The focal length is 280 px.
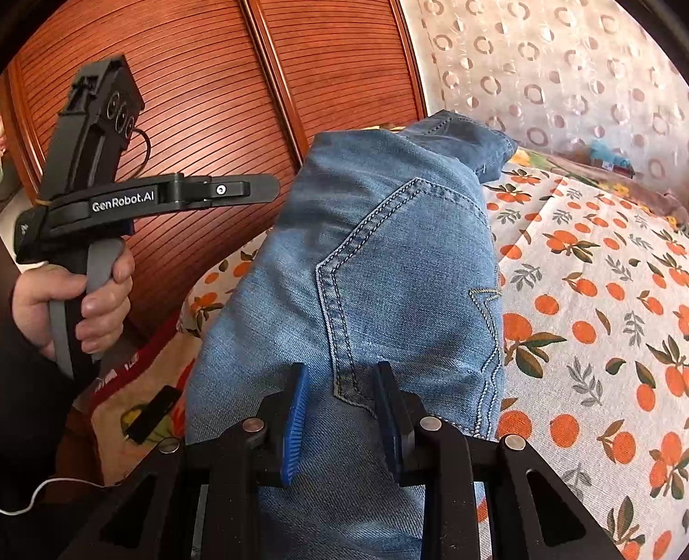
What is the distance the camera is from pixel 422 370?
0.119 meters

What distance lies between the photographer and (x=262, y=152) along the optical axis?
28.09 inches

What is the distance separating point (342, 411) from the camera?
0.110 m

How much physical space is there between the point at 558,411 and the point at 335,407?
14.3 centimetres

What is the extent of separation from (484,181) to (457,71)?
1.935m

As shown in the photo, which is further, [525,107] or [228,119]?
[525,107]

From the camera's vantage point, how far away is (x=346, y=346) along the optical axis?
0.425ft

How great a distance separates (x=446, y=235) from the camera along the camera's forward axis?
0.160 meters

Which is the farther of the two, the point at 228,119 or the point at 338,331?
the point at 228,119

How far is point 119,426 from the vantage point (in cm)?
46.4

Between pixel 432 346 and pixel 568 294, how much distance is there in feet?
0.551

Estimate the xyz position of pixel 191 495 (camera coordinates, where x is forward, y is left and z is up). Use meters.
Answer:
(0.056, 0.042, -0.059)

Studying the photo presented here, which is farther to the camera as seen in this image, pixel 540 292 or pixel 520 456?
pixel 540 292

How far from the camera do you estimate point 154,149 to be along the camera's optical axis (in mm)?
506

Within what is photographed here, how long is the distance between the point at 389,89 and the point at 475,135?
0.797m

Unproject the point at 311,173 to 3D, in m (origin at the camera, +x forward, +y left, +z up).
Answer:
(0.199, 0.024, 0.077)

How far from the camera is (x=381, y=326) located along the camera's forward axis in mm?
135

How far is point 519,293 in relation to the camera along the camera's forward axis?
212 millimetres

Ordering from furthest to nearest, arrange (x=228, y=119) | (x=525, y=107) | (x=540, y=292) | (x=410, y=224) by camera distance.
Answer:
(x=525, y=107), (x=228, y=119), (x=540, y=292), (x=410, y=224)

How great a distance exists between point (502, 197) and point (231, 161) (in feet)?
2.038

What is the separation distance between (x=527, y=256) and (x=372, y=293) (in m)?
0.192

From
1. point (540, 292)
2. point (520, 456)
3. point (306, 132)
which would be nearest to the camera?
point (520, 456)

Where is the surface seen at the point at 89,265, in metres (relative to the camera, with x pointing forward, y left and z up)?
(0.123, 0.150, 0.013)
